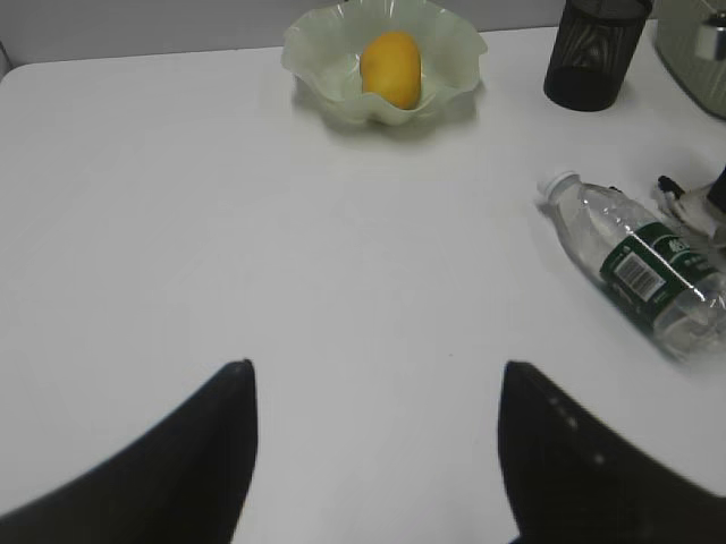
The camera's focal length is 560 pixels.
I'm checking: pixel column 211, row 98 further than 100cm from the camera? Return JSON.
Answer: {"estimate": false}
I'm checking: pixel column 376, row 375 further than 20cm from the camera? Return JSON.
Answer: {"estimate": true}
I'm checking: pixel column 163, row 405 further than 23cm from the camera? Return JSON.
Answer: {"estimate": true}
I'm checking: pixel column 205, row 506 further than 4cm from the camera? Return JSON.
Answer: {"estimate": true}
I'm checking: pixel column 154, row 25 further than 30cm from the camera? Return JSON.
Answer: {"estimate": true}
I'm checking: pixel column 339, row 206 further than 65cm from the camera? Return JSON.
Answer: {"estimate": false}
